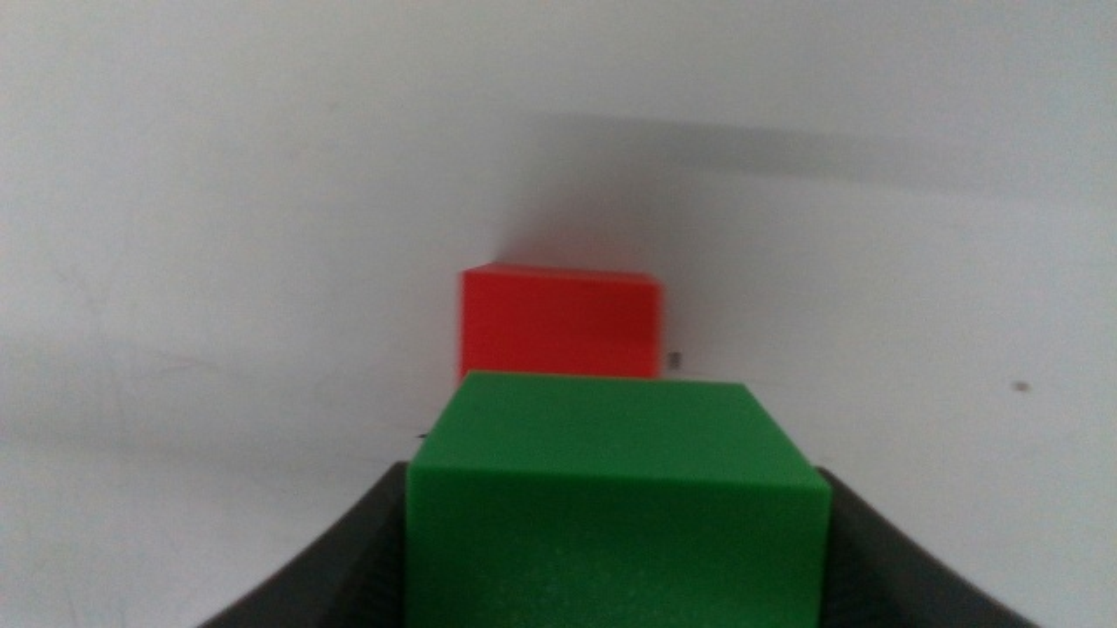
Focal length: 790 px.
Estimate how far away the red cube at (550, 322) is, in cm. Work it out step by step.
Physical size ≈ 4.9 cm
Edges: (459, 322), (662, 322)
Size in the image = 662 - 459 = 203 px
Depth = focal length * physical size / size in the image = 790 * 4.9 / 203 = 19.1 cm
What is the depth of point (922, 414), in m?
0.24
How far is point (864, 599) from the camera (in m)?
0.09
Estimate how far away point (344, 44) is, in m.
0.24
